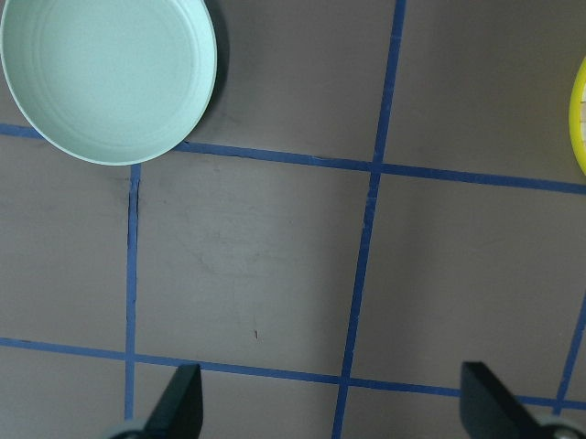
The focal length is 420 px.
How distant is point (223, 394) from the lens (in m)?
0.481

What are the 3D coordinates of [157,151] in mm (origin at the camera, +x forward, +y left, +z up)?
(400, 132, 64)

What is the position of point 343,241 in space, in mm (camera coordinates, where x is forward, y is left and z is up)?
(438, -48, -24)

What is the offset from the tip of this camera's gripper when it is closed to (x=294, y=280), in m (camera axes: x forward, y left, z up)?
(0.288, 0.015, -0.007)

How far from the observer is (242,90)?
409mm

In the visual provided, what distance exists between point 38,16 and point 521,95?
45.9 cm

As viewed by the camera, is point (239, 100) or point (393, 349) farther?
point (393, 349)

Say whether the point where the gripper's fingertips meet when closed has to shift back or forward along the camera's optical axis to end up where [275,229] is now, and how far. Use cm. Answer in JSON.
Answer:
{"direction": "forward", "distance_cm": 27.7}

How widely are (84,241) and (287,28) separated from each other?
0.300 meters

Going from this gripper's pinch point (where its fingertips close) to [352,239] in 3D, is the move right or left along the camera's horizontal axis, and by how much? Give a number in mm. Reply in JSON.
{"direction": "right", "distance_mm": 45}

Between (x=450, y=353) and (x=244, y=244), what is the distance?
0.253 m

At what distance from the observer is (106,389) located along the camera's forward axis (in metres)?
0.485

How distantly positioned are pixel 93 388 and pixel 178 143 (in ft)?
1.006

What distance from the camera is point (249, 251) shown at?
444 millimetres

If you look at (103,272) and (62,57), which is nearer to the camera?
(62,57)

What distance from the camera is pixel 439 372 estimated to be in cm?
46.7

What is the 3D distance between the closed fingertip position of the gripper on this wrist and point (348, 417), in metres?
0.367

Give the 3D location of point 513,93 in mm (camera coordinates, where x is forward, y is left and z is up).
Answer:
(402, -206, 119)

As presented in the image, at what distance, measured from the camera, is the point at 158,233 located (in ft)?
1.452

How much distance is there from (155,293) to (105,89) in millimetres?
214

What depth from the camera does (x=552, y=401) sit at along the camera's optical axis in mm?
470

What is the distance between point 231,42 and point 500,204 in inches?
12.12

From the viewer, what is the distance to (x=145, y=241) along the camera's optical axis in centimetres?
44.5

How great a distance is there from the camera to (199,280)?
452 millimetres
